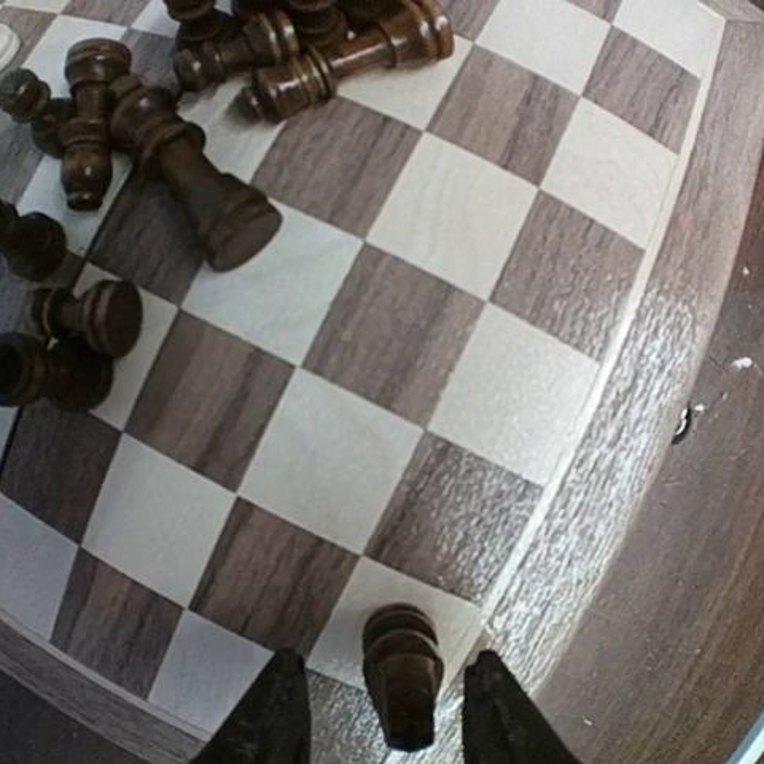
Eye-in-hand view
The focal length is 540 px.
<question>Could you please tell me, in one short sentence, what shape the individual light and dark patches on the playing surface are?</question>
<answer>The patches are square.</answer>
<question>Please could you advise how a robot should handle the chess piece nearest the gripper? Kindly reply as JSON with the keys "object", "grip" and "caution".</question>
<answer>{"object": "dark brown chess piece between the fingers", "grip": "Close both fingers gently and evenly around its body.", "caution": "Lift it slowly and avoid squeezing too hard, as its polished surface may be slippery."}</answer>
<question>Q: in the gripper frame, how should the end effector translate to align with the board at <494, 207>?</question>
<answer>2.4 centimetres right; 7.9 centimetres up</answer>
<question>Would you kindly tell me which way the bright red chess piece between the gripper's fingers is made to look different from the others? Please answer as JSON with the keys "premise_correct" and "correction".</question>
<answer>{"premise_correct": false, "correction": "The piece between the gripper's fingers is not bright red; it is dark brown, much like the other dark pieces in view."}</answer>
